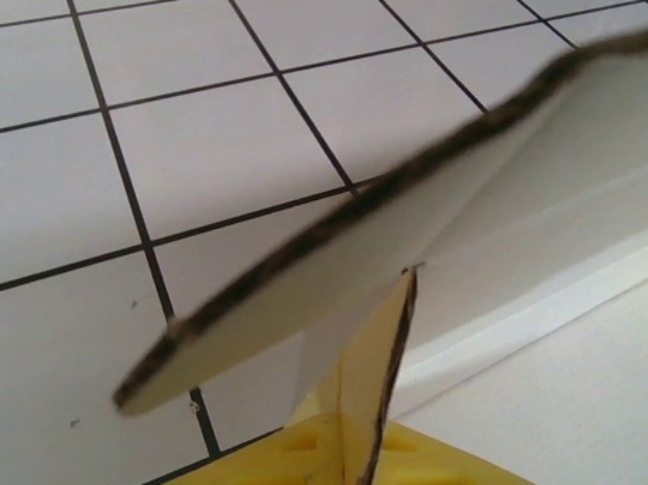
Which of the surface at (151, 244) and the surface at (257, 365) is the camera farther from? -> the surface at (151, 244)
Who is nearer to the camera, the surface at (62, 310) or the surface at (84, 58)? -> the surface at (62, 310)
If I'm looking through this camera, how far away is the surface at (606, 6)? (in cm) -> 41 cm
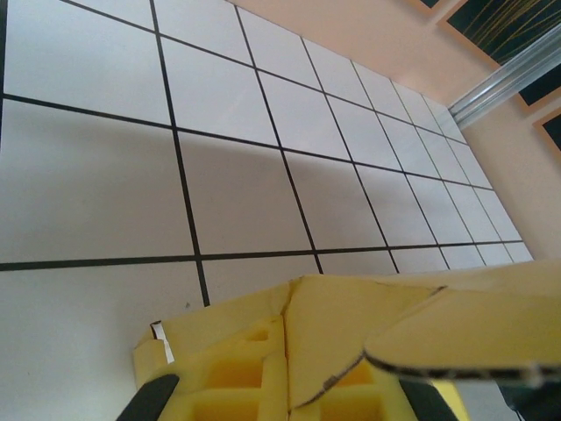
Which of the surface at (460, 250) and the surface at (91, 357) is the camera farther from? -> the surface at (460, 250)
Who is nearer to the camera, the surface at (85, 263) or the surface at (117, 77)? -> the surface at (85, 263)
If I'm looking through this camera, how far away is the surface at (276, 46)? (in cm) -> 40 cm
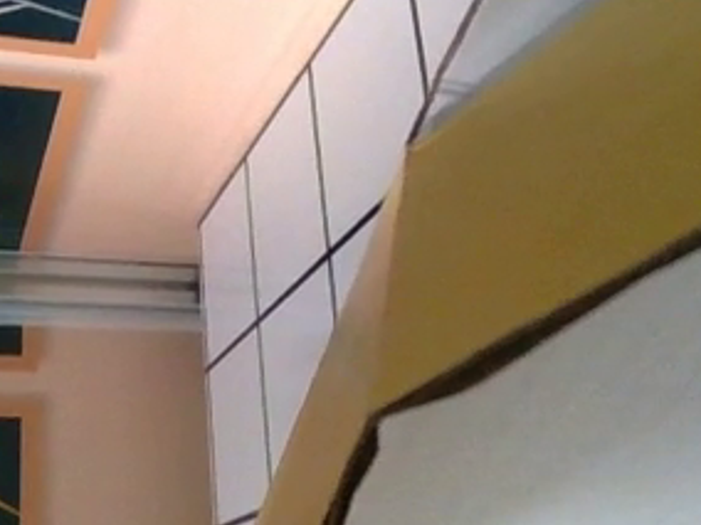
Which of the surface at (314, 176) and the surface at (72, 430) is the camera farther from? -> the surface at (72, 430)
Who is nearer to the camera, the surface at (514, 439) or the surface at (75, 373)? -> the surface at (514, 439)
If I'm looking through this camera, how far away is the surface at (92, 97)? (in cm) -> 48 cm
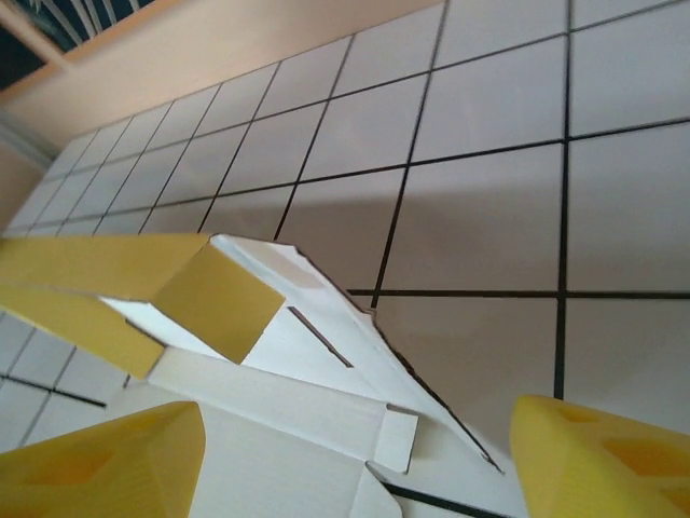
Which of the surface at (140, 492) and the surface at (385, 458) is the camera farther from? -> the surface at (385, 458)
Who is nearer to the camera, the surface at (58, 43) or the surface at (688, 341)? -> the surface at (688, 341)
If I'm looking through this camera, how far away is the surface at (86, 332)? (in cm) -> 28 cm
